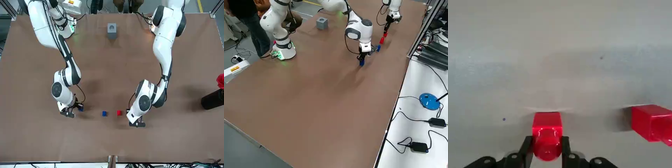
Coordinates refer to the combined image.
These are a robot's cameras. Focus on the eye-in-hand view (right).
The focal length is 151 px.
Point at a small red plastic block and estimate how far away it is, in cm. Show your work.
Position in the image: (547, 130)
Edge pixels: (533, 137), (561, 136)
Apparent span = sqrt((561 - 533)^2 + (137 - 136)^2) = 28 px
Physical span: about 2.8 cm
Depth = focal length * physical span / apparent span = 151 * 2.8 / 28 = 15.1 cm
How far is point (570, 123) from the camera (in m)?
0.18
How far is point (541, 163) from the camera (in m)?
0.20
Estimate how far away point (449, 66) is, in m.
0.17
